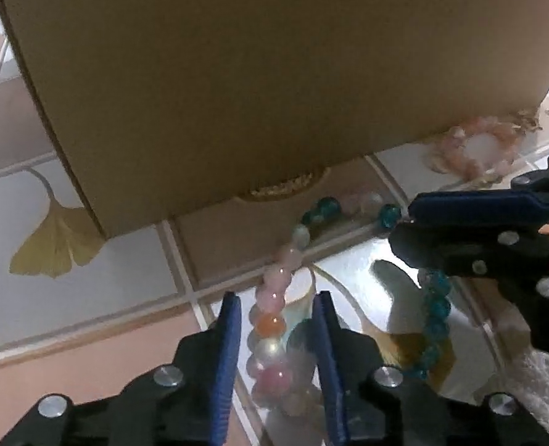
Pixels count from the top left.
- How far from the camera would you say the patterned tabletop @ 73,293 is?
- 12.5 cm
- How far from the camera would you say the open cardboard box @ 271,45 is?
- 10.1 cm
- How far from the camera would you say the spot at 313,362 is?
- 12.0 cm
- How far from the camera would you say the spot at 369,74 is?
- 12.7 cm
- How far from the camera would you say the spot at 276,153 is?
- 14.3 cm
- How far from the camera would you say the spot at 71,366 is?
- 10.9 cm
- Work out how far the spot at 438,282 is from the camera's viewpoint.
- 13.2 cm
- What depth would a depth sensor at the camera report for the spot at 382,48?
- 11.8 cm
